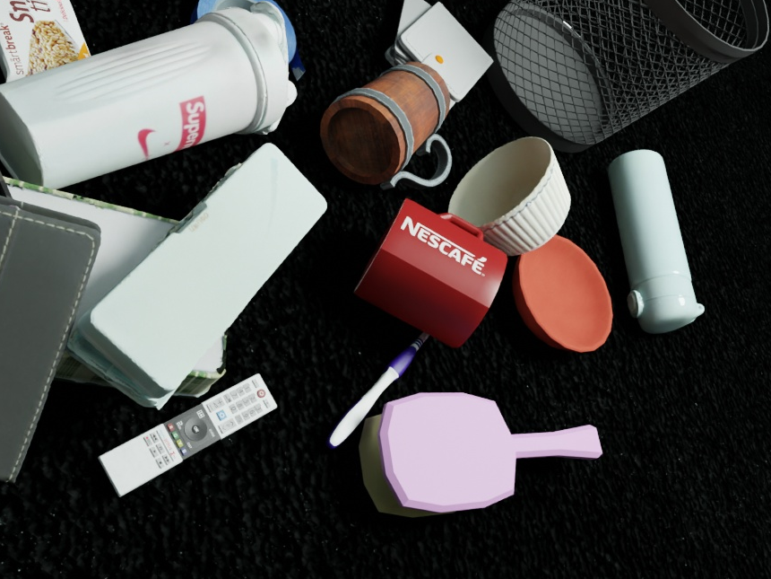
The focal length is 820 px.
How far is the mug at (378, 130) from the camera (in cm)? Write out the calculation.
Edge pixels: (333, 166), (437, 72)
True size ≈ 12.6 cm
Apparent size = √((437 − 333)² + (166 − 72)²) = 140 px
Depth = focal length × true size ÷ apparent size = 820 × 12.6 ÷ 140 = 73.8 cm
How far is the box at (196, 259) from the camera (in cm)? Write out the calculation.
Edge pixels: (305, 177), (104, 378)
True size ≈ 18.4 cm
Apparent size = √((305 − 104)² + (378 − 177)²) = 284 px
Depth = focal length × true size ÷ apparent size = 820 × 18.4 ÷ 284 = 53.1 cm
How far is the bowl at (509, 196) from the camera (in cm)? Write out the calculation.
Edge pixels: (552, 149), (485, 238)
True size ≈ 10.5 cm
Apparent size = √((552 − 485)² + (238 − 149)²) = 111 px
Depth = focal length × true size ÷ apparent size = 820 × 10.5 ÷ 111 = 77.6 cm
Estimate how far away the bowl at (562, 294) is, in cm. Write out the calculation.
Edge pixels: (561, 236), (561, 349)
True size ≈ 11.0 cm
Apparent size = 349 − 236 = 113 px
Depth = focal length × true size ÷ apparent size = 820 × 11.0 ÷ 113 = 79.8 cm
